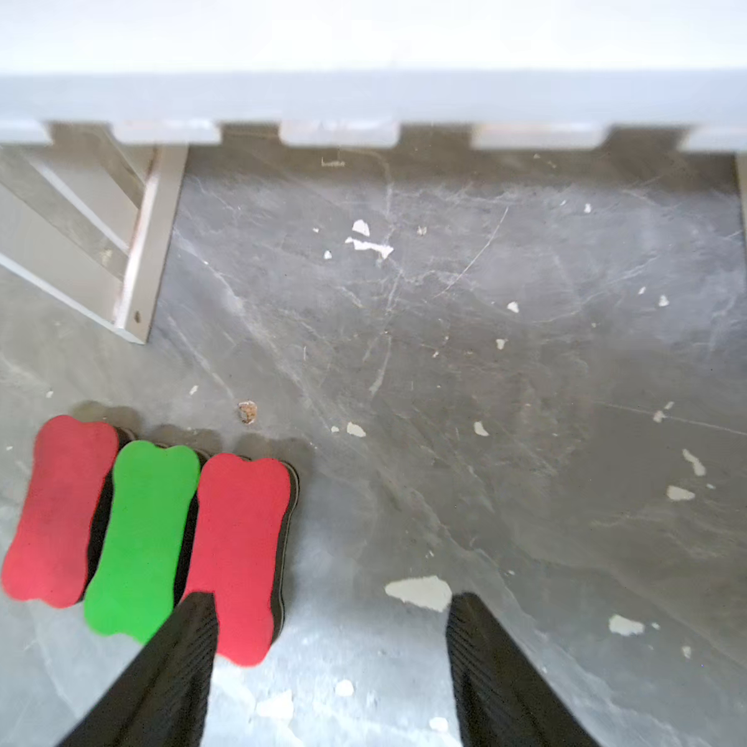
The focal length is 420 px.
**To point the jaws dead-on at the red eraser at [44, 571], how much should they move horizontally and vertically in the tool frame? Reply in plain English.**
Move the gripper 4.4 inches left and 2.0 inches down.

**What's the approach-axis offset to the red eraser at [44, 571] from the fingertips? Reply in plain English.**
It's 2.1 inches.

